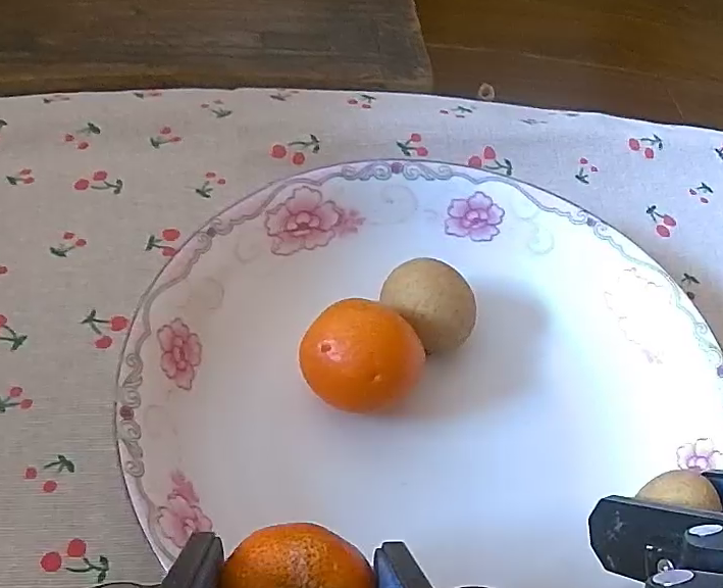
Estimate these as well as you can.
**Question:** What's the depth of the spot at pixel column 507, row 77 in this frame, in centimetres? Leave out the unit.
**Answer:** 79.2

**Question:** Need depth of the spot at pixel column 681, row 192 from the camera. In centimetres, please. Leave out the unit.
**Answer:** 32.6

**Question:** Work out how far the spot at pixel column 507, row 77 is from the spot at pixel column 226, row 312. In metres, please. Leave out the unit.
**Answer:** 0.643

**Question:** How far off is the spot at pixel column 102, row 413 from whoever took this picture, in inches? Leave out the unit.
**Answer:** 8.7

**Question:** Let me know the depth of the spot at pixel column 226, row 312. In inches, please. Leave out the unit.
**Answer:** 9.1

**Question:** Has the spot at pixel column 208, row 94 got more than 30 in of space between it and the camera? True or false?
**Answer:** False.

